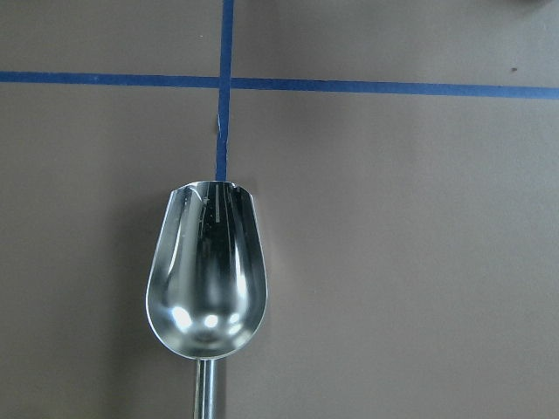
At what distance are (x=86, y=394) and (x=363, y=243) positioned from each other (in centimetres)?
28.8

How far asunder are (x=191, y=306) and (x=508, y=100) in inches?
13.19

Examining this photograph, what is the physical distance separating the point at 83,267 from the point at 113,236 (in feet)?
0.128

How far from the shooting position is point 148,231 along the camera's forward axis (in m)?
0.369

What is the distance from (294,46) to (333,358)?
28.6cm

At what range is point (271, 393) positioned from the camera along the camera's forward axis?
366mm

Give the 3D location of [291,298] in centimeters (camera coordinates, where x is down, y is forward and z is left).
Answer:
(8.2, 36.7, -1.0)

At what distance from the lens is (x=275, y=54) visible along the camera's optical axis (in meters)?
0.369

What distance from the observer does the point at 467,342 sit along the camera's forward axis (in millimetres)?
365

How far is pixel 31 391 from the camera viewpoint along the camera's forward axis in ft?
1.210

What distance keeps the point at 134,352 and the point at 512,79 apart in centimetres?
42.5

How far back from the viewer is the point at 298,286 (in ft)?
1.205

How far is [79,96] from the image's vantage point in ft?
1.217

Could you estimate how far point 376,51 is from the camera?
0.368 m

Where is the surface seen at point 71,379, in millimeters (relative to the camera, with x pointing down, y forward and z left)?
(157, 368, 192)

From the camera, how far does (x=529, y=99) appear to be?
36.6 cm

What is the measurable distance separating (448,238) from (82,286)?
1.104ft

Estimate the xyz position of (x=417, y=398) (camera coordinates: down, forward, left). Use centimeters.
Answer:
(17.2, 36.5, -12.4)
